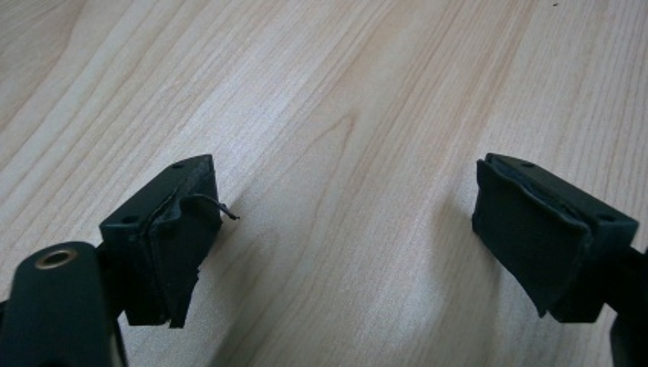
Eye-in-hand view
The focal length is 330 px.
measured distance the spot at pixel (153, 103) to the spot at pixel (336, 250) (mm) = 84
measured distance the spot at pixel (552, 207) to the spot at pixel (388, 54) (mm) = 86
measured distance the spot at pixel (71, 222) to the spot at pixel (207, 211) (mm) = 53
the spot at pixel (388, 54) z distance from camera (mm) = 128
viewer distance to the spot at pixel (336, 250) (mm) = 98
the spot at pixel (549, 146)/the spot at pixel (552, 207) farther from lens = spot at pixel (549, 146)
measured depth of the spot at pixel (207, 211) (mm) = 82
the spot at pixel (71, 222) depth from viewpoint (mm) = 101
